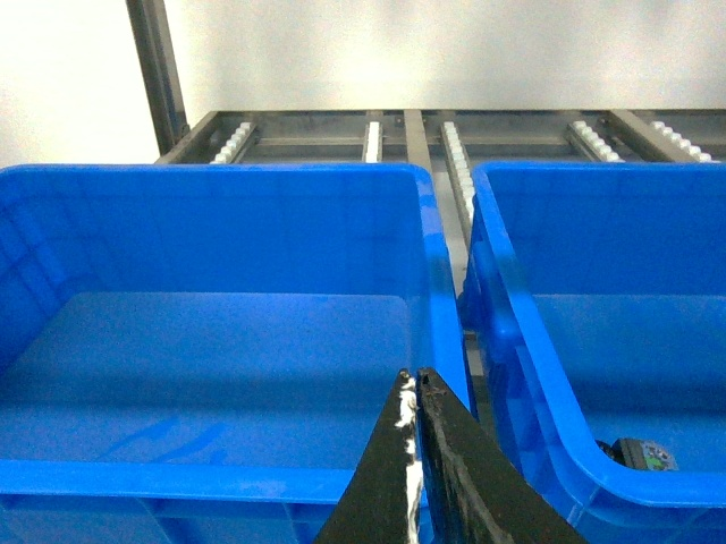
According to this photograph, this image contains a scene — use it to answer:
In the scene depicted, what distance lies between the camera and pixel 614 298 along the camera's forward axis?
518 millimetres

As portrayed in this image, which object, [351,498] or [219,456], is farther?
[219,456]

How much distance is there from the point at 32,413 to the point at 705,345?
66.3cm

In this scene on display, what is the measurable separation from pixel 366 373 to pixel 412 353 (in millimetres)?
49

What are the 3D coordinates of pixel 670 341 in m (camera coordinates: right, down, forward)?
(0.310, 0.061, 0.472)

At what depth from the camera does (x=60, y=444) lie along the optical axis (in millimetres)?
395

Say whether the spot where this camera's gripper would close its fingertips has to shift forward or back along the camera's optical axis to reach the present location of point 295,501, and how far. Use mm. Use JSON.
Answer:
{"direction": "forward", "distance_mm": 82}

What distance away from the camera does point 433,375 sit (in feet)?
0.30

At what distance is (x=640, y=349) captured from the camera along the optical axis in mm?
465

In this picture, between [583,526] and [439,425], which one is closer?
[439,425]

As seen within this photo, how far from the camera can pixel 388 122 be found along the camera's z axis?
103.0 centimetres

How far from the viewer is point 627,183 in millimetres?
436

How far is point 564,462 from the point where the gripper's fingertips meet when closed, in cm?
13.9

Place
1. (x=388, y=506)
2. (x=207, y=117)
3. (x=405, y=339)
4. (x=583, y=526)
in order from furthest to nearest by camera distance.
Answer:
(x=207, y=117), (x=405, y=339), (x=583, y=526), (x=388, y=506)

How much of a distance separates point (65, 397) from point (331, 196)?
31.9 centimetres

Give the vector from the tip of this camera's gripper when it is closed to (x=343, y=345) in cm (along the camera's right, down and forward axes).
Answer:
(-4.0, 4.1, 37.1)

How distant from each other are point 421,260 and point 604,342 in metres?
0.24

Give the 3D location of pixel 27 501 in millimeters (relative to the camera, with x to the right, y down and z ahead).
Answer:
(-153, 97, 201)

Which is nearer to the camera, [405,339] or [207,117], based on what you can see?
[405,339]

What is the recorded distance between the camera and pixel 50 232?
481mm

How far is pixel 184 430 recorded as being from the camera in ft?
1.32

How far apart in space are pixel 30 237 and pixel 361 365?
1.210 feet

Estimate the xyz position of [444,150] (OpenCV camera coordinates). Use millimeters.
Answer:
(149, -282, 961)

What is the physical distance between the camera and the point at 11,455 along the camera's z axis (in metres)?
0.39

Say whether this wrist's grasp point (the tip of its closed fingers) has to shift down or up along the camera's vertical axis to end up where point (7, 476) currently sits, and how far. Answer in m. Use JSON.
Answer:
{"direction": "down", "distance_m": 0.059}

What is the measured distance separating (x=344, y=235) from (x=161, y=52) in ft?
2.09

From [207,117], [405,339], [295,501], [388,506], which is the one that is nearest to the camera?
[388,506]
